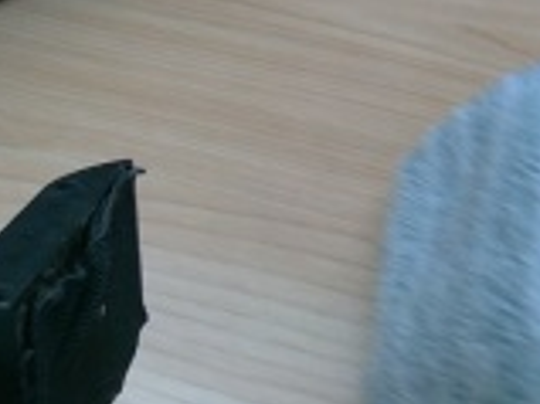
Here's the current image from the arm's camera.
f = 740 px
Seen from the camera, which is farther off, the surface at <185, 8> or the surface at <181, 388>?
The surface at <185, 8>
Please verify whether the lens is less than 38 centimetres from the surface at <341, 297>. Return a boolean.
True
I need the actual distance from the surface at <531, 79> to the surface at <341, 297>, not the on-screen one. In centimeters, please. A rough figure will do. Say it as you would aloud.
Eight centimetres
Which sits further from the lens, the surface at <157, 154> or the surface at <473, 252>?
The surface at <157, 154>
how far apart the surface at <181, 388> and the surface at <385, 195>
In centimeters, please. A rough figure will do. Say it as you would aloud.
Eight centimetres
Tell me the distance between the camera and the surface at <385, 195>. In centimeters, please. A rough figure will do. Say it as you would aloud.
Twenty-three centimetres
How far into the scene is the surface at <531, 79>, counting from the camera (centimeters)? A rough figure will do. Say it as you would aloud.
Seventeen centimetres
